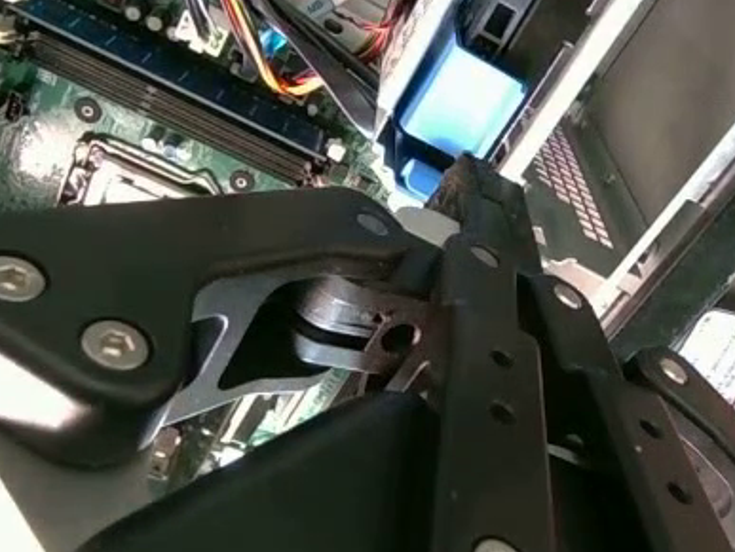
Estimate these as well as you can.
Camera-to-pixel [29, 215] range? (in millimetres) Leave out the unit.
84
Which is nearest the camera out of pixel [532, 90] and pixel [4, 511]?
pixel [4, 511]
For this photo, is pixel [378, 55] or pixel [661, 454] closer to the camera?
pixel [661, 454]
